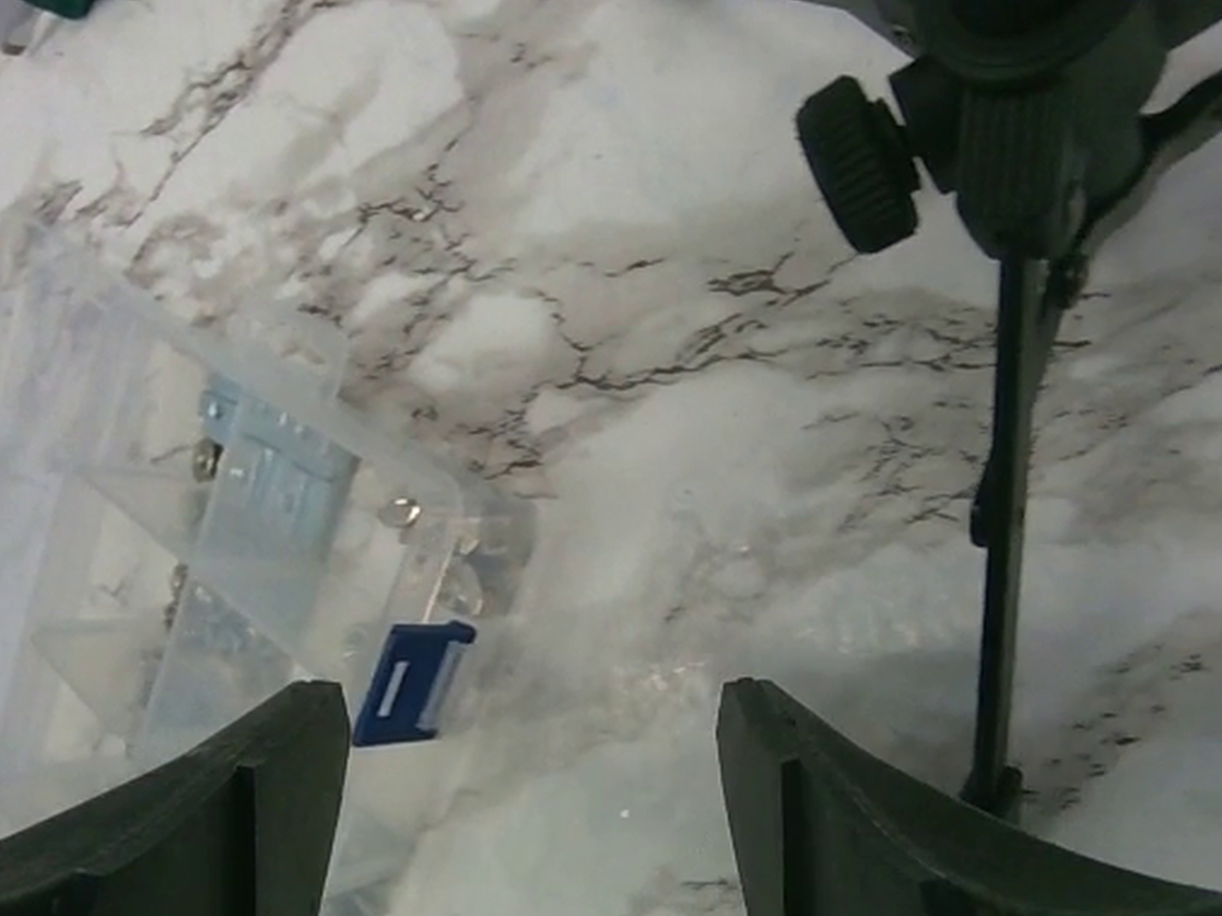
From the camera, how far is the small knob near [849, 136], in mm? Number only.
115
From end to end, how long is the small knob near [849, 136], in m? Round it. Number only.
0.02
